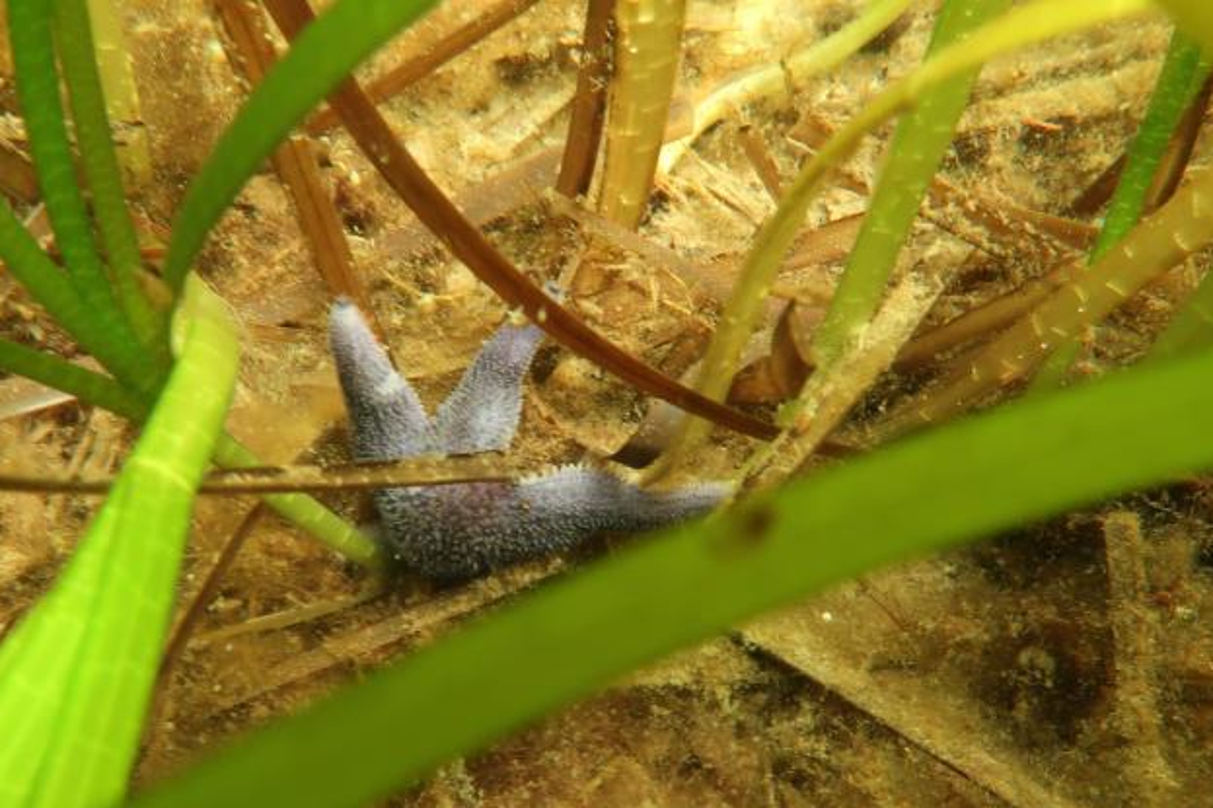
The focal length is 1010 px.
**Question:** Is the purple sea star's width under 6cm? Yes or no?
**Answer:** no

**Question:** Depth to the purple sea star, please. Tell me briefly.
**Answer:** Seen from the camera, the purple sea star lies at a depth of 23.9cm.

